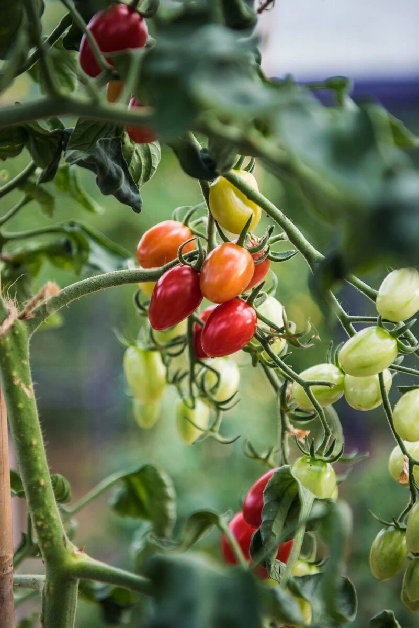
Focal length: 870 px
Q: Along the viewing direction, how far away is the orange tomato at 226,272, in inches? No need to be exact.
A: ~17 inches
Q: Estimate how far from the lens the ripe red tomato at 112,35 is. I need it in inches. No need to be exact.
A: ~16 inches
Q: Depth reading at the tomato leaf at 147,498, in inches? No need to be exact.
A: ~24 inches
